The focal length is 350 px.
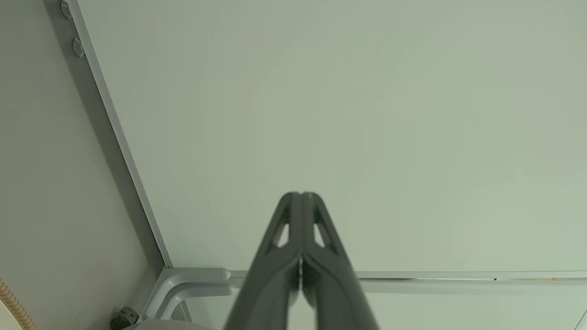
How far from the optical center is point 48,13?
0.63 meters

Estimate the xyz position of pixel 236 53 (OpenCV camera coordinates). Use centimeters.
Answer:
(-10.0, -20.0, 62.6)

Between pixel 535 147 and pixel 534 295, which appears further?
pixel 534 295

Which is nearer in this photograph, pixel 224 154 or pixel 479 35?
pixel 479 35

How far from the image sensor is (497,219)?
0.76 m

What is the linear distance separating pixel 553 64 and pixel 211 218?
0.74m

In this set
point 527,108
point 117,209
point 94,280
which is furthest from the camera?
point 117,209

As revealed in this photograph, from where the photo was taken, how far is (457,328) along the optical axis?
3.197 ft

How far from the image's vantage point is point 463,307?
928mm

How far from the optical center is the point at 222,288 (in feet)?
3.14

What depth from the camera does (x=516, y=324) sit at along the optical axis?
94.1cm

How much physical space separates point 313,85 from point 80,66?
49.0 cm

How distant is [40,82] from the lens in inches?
24.11

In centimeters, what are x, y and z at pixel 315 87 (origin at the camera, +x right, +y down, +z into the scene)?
(4.1, -14.4, 64.7)

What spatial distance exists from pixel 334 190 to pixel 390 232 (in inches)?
7.16

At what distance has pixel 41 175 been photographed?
0.60 metres

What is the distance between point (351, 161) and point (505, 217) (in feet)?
1.22

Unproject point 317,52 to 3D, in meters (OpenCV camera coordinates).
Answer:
(0.044, -0.197, 0.615)

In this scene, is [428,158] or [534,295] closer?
[428,158]

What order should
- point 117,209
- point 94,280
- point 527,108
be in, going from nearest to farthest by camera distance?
point 527,108 → point 94,280 → point 117,209

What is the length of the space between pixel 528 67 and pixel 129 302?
100.2 centimetres

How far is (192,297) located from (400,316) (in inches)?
23.76

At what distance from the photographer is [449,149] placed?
0.69 metres
